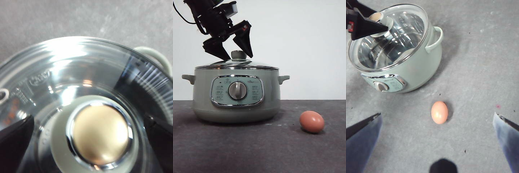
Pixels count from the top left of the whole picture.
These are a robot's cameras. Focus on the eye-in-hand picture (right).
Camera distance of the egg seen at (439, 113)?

394 mm

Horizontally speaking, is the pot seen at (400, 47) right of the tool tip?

No

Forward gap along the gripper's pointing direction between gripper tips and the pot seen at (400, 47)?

425 mm

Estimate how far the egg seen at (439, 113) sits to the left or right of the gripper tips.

4 mm left

